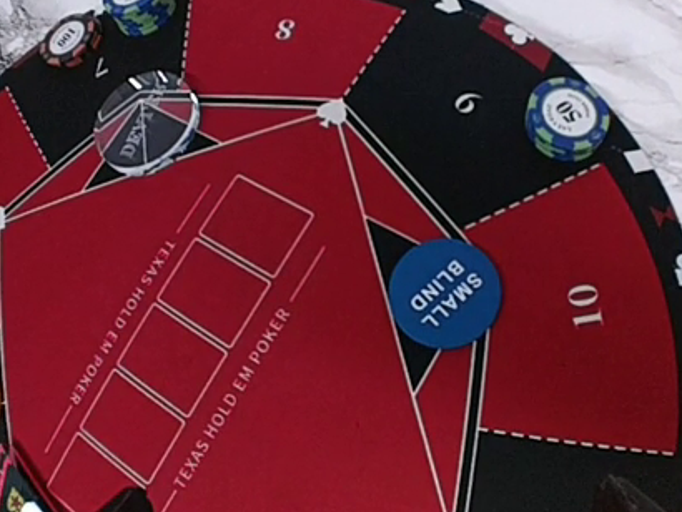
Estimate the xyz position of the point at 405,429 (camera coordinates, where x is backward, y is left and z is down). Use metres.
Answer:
(-0.230, -0.026, 0.072)

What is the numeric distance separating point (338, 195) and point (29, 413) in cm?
19.2

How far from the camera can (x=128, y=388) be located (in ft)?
0.830

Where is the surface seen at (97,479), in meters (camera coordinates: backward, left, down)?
(-0.241, 0.115, 0.106)

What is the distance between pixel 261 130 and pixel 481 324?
0.144 m

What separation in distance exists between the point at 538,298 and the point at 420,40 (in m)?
0.149

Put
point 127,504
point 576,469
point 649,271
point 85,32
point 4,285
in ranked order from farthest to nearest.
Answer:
point 85,32 > point 4,285 > point 649,271 > point 576,469 > point 127,504

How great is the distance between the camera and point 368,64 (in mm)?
289

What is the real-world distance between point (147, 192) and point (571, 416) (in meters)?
0.229

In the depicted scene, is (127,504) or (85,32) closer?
(127,504)

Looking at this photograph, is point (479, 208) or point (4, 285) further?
point (4, 285)

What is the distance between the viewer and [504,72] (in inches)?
10.86

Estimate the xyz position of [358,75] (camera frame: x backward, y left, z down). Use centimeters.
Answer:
(-28.7, -0.9, -9.3)

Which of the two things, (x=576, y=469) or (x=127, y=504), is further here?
(x=576, y=469)

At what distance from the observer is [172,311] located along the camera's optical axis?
0.858 feet

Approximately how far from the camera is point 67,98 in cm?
31.4

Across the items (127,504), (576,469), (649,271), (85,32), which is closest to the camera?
(127,504)

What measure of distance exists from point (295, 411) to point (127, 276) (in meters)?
0.107

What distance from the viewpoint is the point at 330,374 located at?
9.54 inches

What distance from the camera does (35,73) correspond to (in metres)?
0.326

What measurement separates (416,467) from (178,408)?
4.24 inches

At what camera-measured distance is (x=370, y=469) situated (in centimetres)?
22.7

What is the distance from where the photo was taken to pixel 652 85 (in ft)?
0.868
